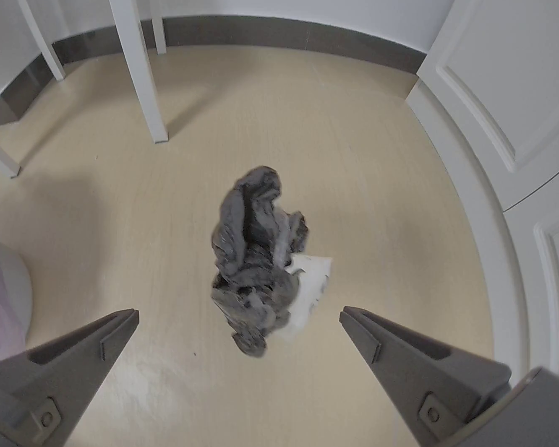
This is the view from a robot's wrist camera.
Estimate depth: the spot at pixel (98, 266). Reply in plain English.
In this image, the depth of the spot at pixel (98, 266) is roughly 225 millimetres.
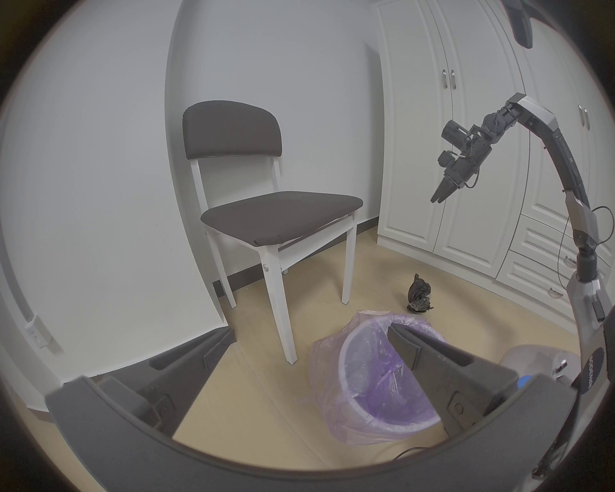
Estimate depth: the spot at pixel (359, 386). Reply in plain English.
In this image, the depth of the spot at pixel (359, 386) is roughly 213 millimetres.
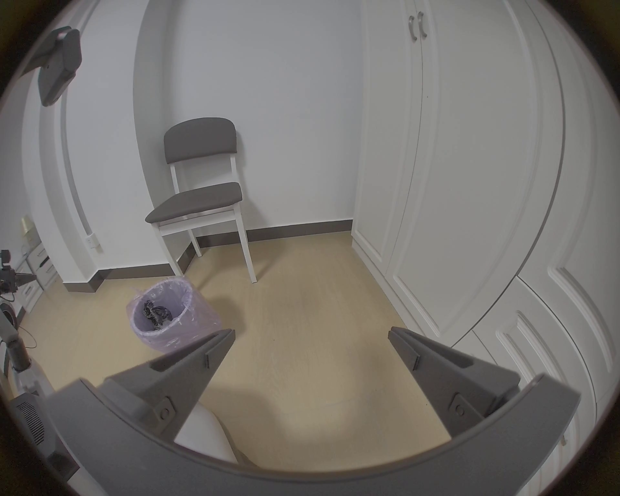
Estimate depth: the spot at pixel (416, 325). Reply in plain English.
In this image, the depth of the spot at pixel (416, 325) is roughly 532 millimetres.
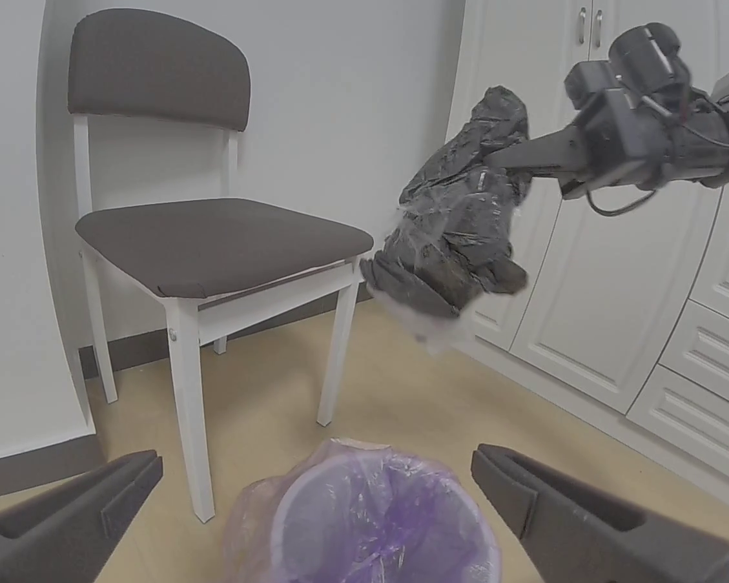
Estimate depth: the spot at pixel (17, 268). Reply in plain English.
In this image, the depth of the spot at pixel (17, 268) is roughly 281 millimetres.
